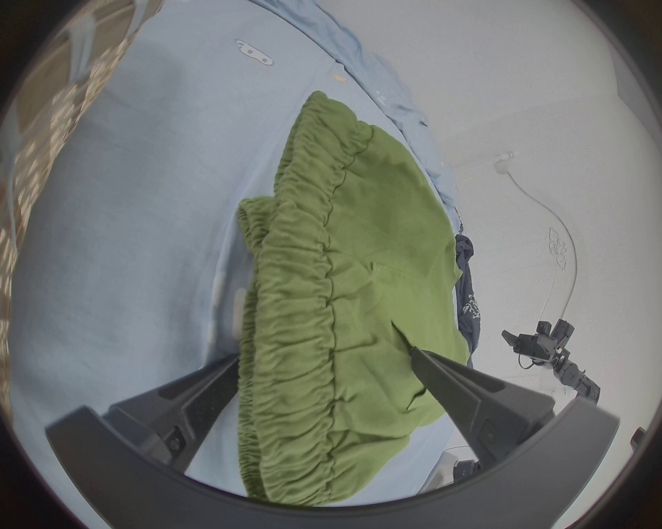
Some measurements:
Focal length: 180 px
Question: How far does the camera sit from the spot at pixel (236, 234)?
Answer: Approx. 8.0 centimetres

Question: Compare the spot at pixel (176, 213) with the spot at pixel (448, 149): which one is closer to the camera?
Answer: The spot at pixel (176, 213)

Question: depth of the spot at pixel (307, 175)
Answer: Approx. 6.5 centimetres

Question: Ranking the spot at pixel (190, 270) and the spot at pixel (407, 209) by distance from the camera, which comes out farther?
Answer: The spot at pixel (407, 209)

Question: Could you estimate how far the spot at pixel (408, 244) is from the camera?
Answer: Approx. 14.5 centimetres

